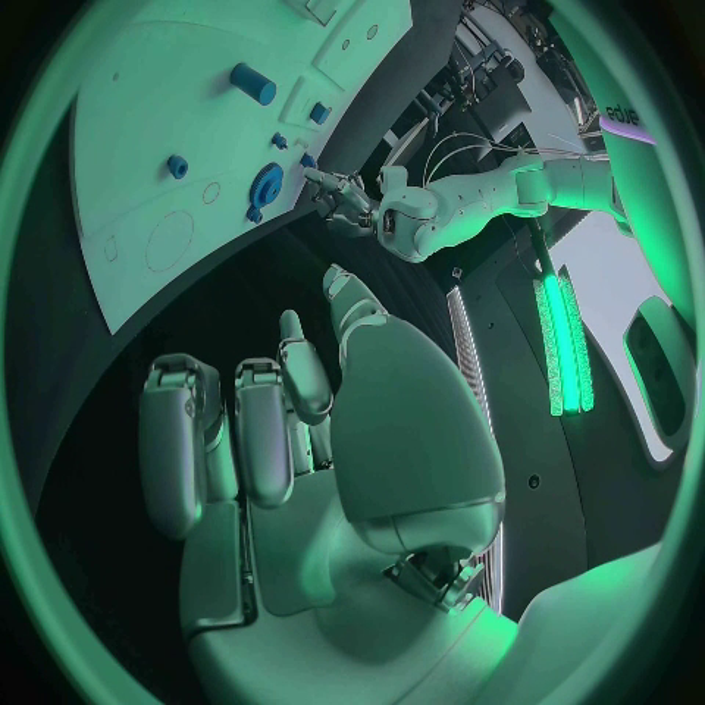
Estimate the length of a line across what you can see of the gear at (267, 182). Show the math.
Actual size ≈ 6.0 cm
Edge pixels: (255, 208), (277, 164)
Apparent size = sqrt((277 - 255)^2 + (208 - 164)^2) = 49 px
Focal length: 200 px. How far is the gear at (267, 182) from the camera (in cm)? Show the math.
Distance = focal length * actual size / apparent size = 200 * 6.0 / 49 = 24.5 cm
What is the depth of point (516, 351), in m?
1.416
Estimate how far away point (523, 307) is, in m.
1.508
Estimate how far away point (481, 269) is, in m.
2.420
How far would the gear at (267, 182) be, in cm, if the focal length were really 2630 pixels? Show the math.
Distance = focal length * actual size / apparent size = 2630 * 6.0 / 49 = 322.0 cm
